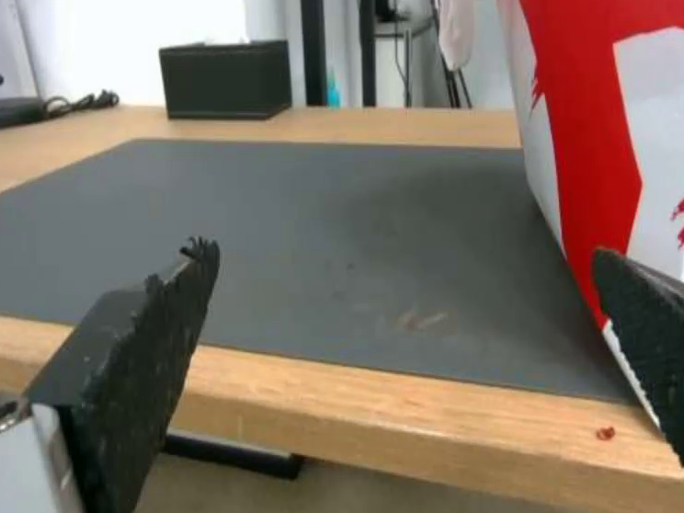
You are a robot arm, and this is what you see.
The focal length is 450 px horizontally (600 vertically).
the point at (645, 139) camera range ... 18.9 cm
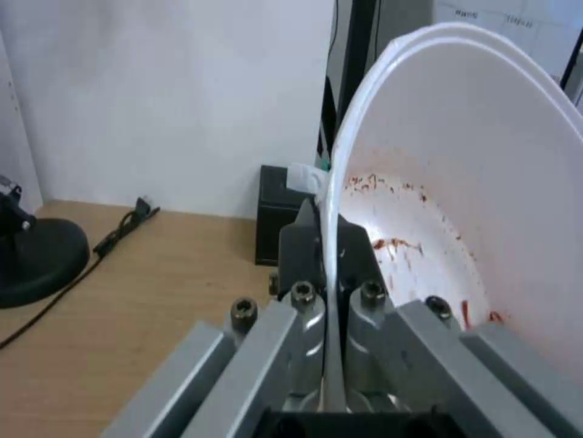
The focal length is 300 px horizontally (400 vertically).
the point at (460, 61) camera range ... 18.3 cm
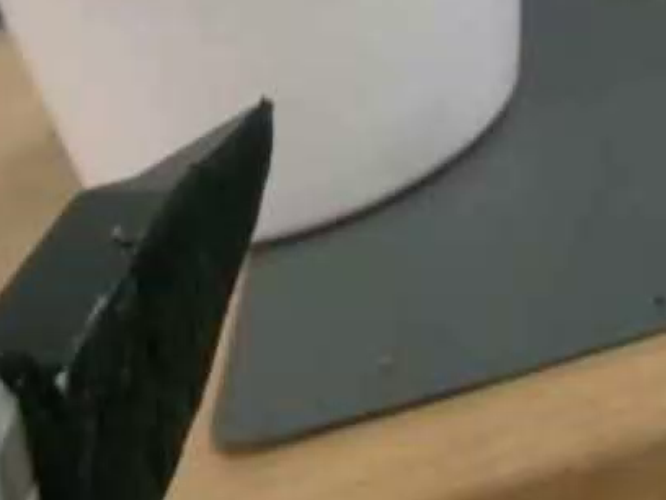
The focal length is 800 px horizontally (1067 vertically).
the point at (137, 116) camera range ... 27.8 cm
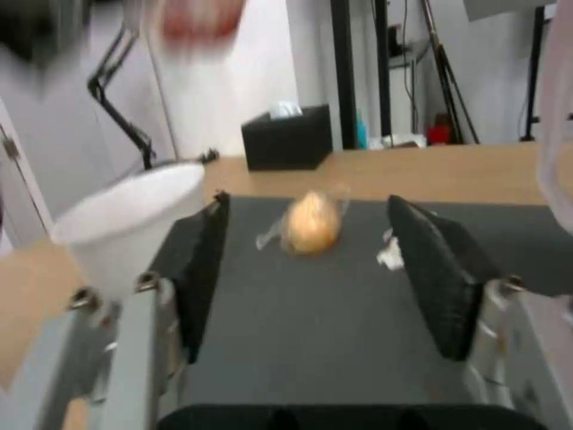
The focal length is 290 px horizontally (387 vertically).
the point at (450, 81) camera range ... 251.4 cm
